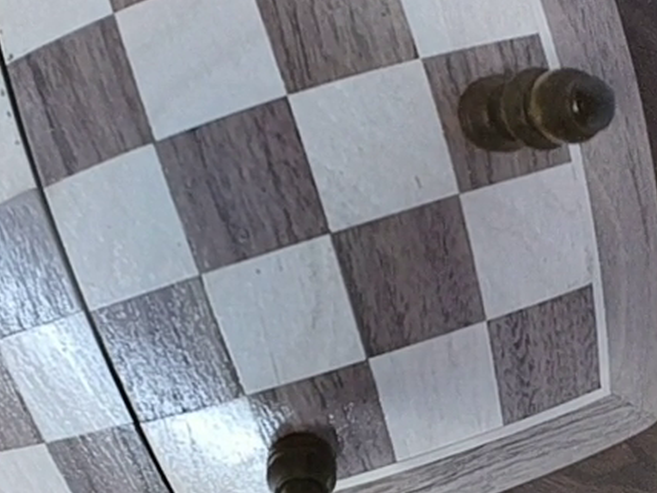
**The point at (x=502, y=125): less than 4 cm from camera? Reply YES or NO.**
NO

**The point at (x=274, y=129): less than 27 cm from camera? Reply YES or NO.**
YES

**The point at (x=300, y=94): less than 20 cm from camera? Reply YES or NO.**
YES

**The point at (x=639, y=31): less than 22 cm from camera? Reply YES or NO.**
YES

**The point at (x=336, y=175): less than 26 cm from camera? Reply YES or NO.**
YES

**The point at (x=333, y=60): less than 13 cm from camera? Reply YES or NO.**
YES

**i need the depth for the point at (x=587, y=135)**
7.4 cm or so.

